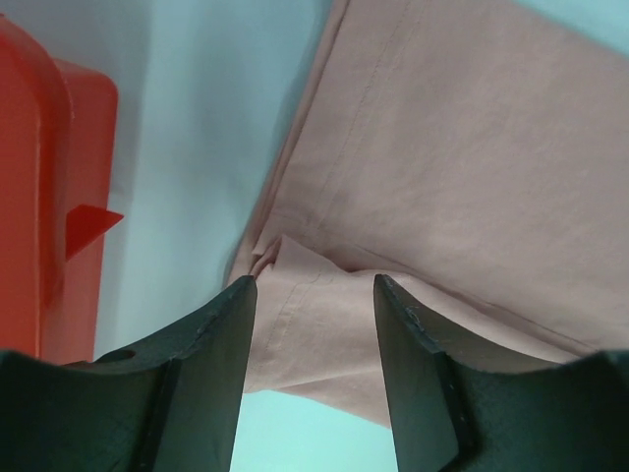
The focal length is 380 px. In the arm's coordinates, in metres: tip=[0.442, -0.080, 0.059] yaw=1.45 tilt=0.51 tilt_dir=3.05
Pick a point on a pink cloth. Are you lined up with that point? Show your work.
Pink cloth: pixel (453, 161)
Spot straight below the gripper: (312, 259)
Error right in the picture ≈ 0.065 m
Error up in the picture ≈ 0.038 m
Picture right, in the arm's axes = (cos(yaw), sin(yaw)) = (cos(1.45), sin(1.45)) = (0.121, 0.993)
Picture up, in the arm's axes = (-sin(yaw), cos(yaw)) = (-0.993, 0.121)
Move = error right × picture right + error up × picture up = 0.065 × (0.121, 0.993) + 0.038 × (-0.993, 0.121) = (-0.030, 0.069) m
New position = tip + move = (0.442, -0.080) + (-0.030, 0.069) = (0.412, -0.011) m
Length of the move = √((-0.030)² + 0.069²) = 0.075 m
Lined up (within 0.02 m)? 0.075 ≥ 0.02, so no
